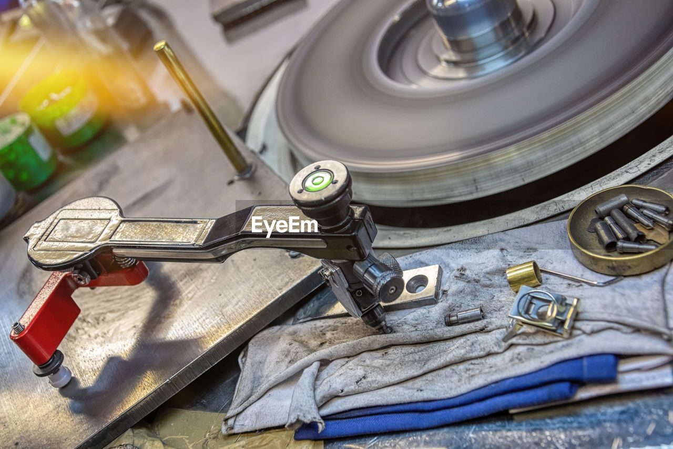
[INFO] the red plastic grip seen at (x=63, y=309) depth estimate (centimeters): 58.2
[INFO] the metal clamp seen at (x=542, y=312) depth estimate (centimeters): 48.8
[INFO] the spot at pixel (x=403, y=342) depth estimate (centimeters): 53.1
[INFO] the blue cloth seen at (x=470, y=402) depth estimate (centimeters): 49.1
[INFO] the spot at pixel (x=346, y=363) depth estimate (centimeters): 53.8
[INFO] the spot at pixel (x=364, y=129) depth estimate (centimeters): 65.1
